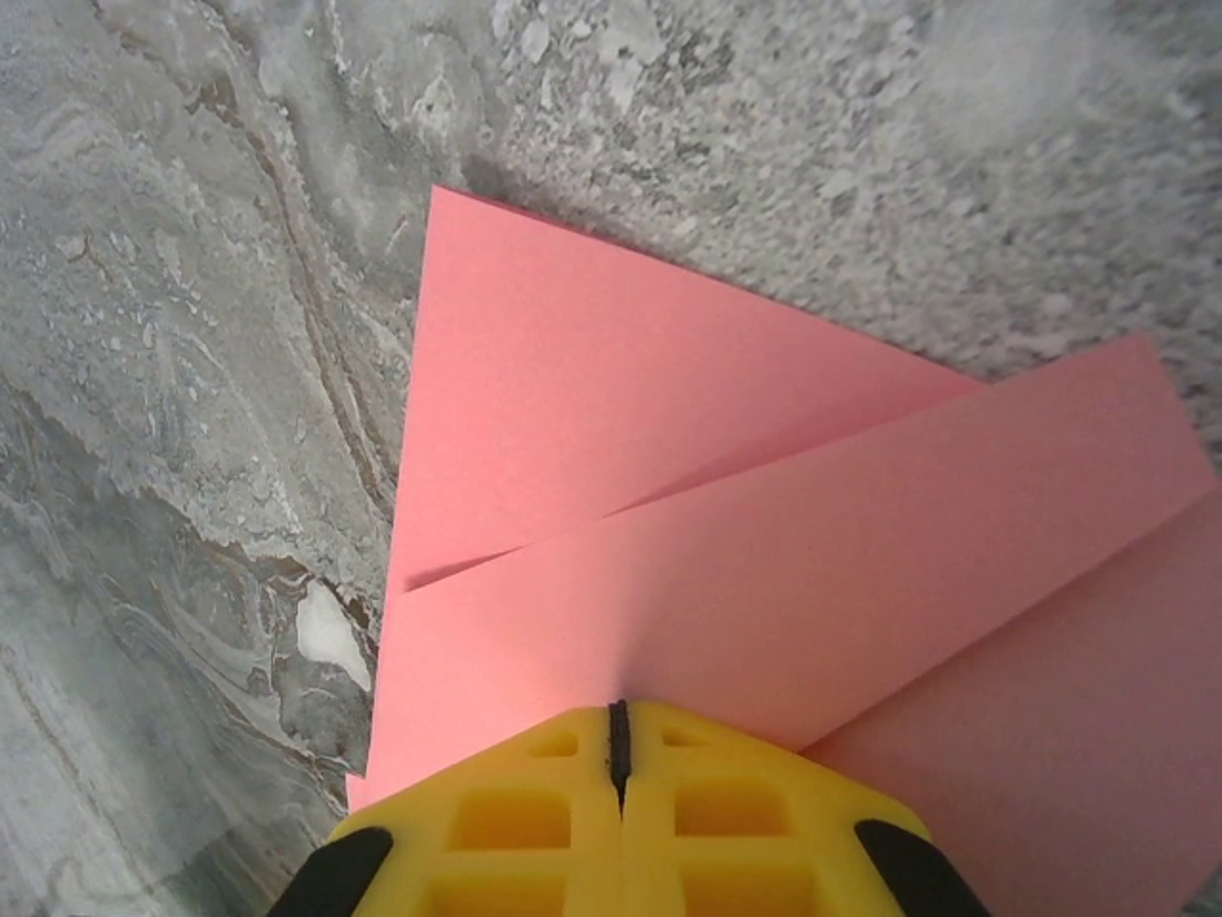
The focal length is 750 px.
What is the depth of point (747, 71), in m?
0.068
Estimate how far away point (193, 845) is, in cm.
19.7
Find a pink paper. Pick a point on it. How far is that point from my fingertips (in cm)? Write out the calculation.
Where the fingertips would meet: pixel (622, 741), depth ≈ 9.3 cm
Pink paper: pixel (770, 600), depth ≈ 7.7 cm
Ahead = object depth − fingertip depth = 7.7 − 9.3 = -1.6 cm
Right of the fingertips ≈ 1.5 cm
Down from the fingertips ≈ -2.1 cm
Straight-line distance = √(ahead² + right² + down²) = √((-1.6)² + 1.5² + (-2.1)²) = 3.0 cm
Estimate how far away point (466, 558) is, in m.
0.104
